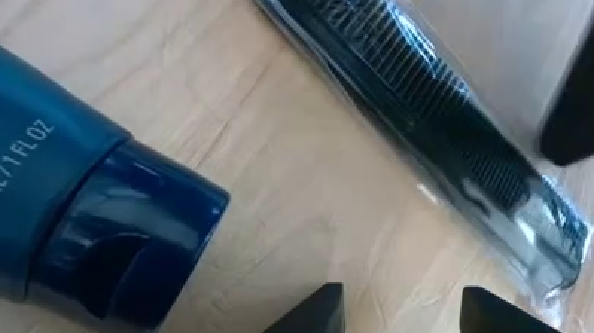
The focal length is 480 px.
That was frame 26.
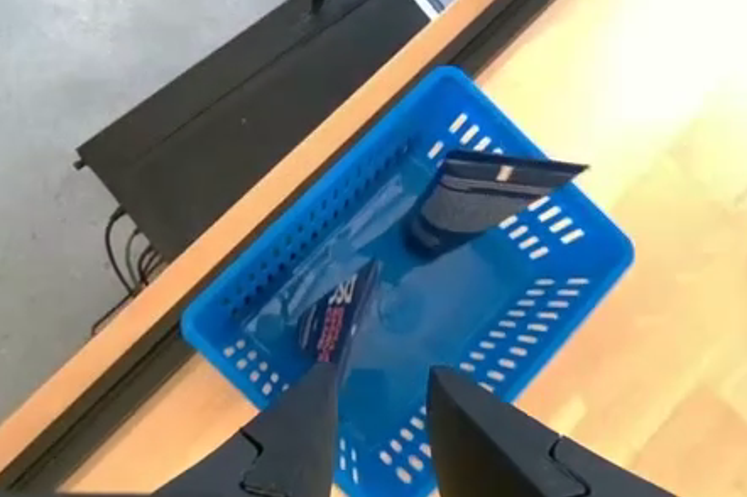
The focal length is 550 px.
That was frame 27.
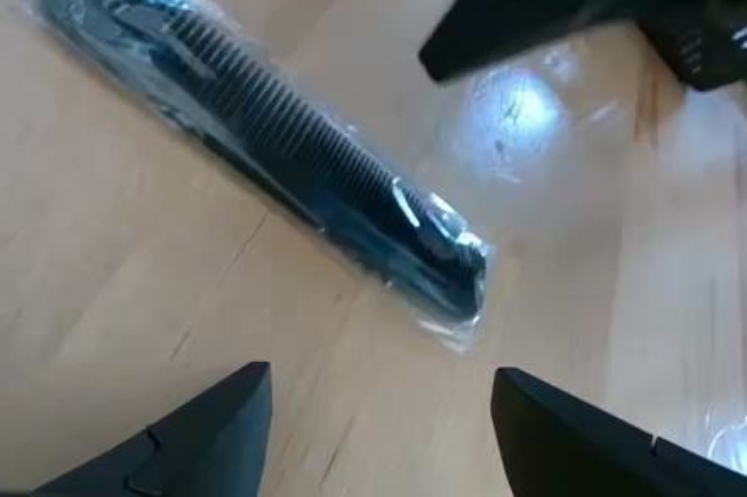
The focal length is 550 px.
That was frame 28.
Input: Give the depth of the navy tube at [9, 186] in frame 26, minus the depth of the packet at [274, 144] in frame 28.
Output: -6.5 centimeters
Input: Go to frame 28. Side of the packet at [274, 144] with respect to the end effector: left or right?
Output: left
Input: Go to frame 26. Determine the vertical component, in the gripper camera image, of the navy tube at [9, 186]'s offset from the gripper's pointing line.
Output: 3.8 centimeters up
